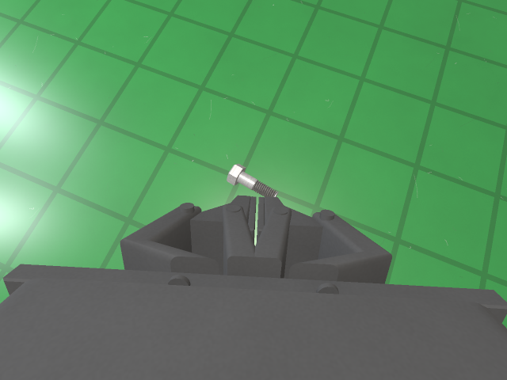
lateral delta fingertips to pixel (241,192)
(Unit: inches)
left by 0.5
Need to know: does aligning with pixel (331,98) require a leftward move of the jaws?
no
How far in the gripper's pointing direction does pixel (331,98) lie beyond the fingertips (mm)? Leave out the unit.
117
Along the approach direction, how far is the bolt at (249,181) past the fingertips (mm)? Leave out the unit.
64
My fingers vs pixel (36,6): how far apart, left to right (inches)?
left by 7.3
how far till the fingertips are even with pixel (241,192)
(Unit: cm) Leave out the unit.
6.9
